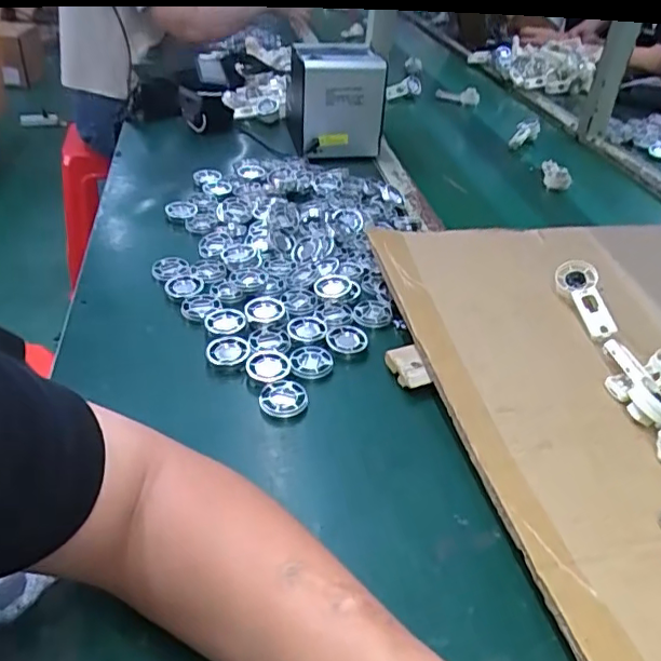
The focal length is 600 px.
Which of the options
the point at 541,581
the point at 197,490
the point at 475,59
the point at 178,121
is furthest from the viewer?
the point at 475,59

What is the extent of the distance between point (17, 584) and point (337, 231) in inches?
19.41

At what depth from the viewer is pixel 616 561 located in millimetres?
391

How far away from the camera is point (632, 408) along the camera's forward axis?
1.638ft

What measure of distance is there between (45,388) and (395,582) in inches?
9.97

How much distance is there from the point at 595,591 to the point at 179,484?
26.0 cm

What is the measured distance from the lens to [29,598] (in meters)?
0.372

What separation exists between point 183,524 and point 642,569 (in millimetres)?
293

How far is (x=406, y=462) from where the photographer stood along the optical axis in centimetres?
46.6

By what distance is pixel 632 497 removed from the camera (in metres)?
0.436

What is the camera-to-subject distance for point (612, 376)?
52.9 cm

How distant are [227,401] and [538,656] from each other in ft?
0.999

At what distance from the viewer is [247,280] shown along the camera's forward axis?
63.2 cm

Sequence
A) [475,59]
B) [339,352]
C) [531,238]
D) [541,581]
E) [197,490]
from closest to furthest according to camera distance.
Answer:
[197,490], [541,581], [339,352], [531,238], [475,59]

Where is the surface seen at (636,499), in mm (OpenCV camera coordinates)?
(221, 122, 435)

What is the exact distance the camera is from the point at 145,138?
95.4 cm

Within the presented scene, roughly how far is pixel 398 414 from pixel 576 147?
947 millimetres

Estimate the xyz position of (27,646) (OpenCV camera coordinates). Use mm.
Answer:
(-175, 182, 348)

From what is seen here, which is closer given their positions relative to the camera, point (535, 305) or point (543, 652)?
point (543, 652)

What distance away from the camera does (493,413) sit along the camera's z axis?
1.594 ft

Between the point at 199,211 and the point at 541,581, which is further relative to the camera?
the point at 199,211

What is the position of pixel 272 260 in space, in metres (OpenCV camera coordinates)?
(-0.065, -0.079, 0.681)

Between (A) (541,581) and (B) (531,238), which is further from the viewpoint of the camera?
(B) (531,238)
